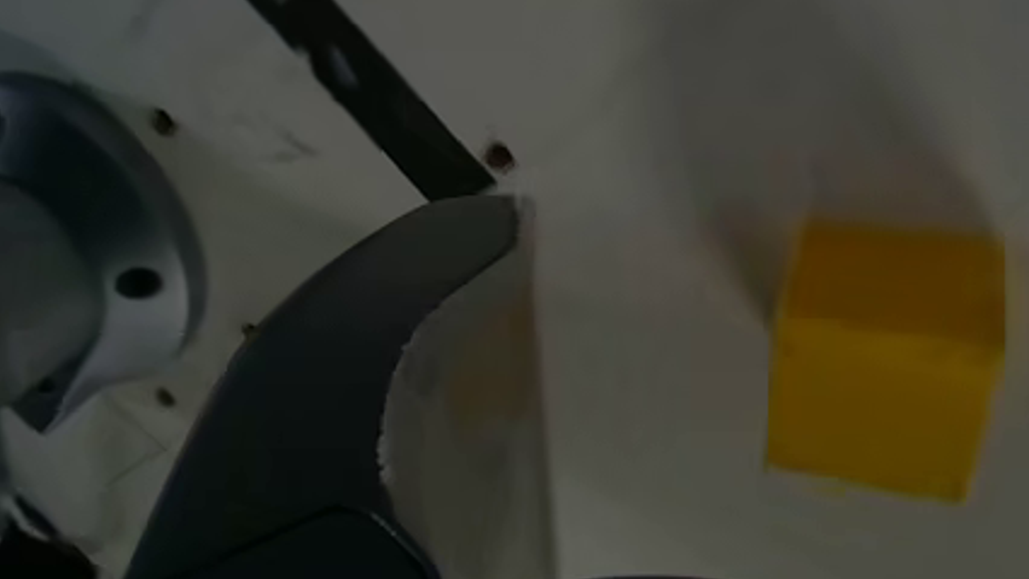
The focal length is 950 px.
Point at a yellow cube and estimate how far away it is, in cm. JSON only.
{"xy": [887, 336], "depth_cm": 16.9}
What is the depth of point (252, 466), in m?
0.078
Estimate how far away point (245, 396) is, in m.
0.085
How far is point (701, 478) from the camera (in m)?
0.260
